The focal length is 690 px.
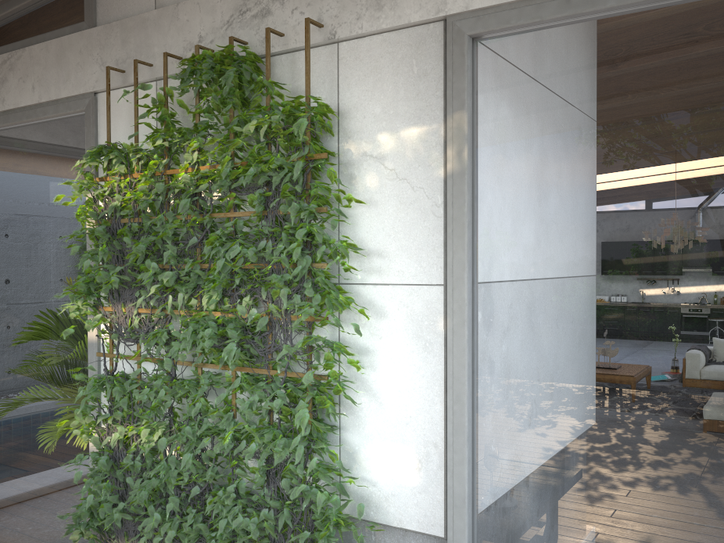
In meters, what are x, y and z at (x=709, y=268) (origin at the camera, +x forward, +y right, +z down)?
(2.10, 1.05, -0.01)

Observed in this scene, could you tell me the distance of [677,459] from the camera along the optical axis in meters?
2.15

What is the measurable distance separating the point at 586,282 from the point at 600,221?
0.21m

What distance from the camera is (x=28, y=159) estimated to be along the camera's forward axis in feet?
13.0

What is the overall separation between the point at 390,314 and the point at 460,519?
795 mm

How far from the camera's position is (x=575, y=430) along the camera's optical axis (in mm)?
2318

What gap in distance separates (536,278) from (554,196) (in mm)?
285

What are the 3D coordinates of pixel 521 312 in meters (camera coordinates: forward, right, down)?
(2.41, 0.55, 0.14)

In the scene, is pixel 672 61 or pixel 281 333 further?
pixel 281 333

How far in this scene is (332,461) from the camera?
2710 mm

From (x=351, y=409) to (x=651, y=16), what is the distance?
5.76ft

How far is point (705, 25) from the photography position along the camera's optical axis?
2.10m

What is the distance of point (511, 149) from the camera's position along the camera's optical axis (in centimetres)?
243

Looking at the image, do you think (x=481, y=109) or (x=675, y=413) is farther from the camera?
(x=481, y=109)

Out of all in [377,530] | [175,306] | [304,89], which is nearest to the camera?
[377,530]

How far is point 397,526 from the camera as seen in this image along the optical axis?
8.75 ft

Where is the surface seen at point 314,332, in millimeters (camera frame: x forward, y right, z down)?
(2869, -196, 251)

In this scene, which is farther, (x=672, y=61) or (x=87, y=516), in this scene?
(x=87, y=516)

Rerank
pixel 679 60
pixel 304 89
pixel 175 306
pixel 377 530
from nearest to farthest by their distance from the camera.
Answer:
pixel 679 60 < pixel 377 530 < pixel 304 89 < pixel 175 306

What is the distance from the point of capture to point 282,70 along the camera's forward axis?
2.94m

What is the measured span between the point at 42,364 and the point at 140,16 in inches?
78.3

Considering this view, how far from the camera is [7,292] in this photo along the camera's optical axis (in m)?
4.10

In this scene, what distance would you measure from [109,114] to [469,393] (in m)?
2.18
